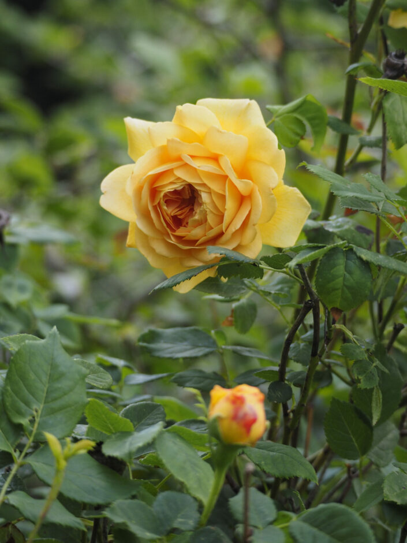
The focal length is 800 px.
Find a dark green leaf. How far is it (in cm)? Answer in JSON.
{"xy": [83, 478], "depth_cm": 33.5}
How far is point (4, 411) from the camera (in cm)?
35.2
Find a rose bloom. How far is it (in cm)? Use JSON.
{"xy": [204, 186], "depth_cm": 38.8}
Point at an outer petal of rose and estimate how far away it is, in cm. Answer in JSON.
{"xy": [234, 112], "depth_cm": 39.5}
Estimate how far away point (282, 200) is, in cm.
39.7
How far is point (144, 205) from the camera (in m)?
0.395
